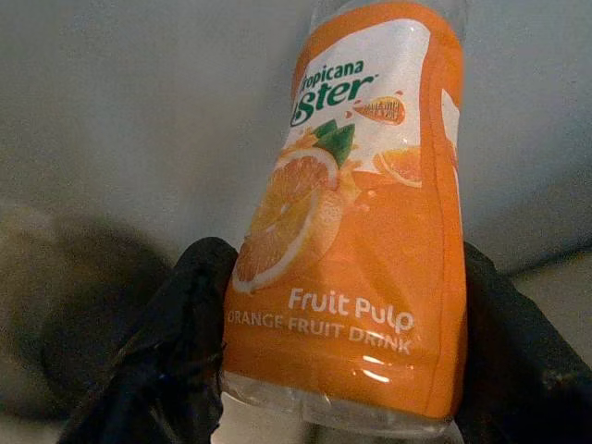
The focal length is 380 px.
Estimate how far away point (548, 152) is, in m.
0.234
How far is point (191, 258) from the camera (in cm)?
8.2
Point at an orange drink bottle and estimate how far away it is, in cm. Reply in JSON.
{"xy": [356, 222], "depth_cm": 7.0}
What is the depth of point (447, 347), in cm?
6.6
